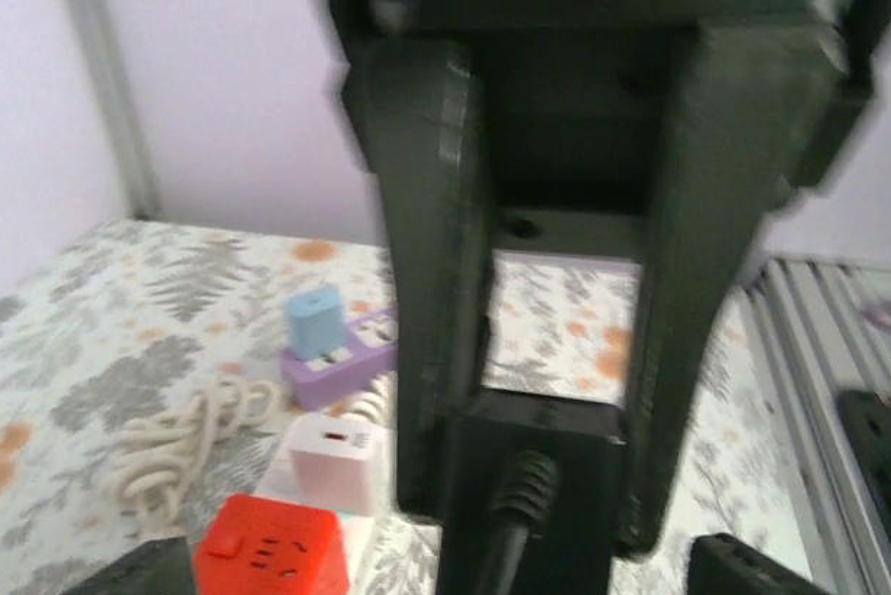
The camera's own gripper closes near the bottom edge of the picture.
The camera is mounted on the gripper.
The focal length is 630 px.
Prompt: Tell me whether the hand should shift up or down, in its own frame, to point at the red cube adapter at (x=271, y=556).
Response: down

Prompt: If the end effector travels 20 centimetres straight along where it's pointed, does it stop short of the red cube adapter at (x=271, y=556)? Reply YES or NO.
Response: NO

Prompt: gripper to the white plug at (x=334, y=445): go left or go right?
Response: left

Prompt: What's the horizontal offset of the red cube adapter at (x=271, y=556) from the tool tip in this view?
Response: left by 7.3 centimetres

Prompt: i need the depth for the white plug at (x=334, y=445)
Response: 34.8 centimetres

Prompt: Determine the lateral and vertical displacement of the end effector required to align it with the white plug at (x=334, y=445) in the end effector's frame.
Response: left by 5.5 centimetres, down by 12.6 centimetres

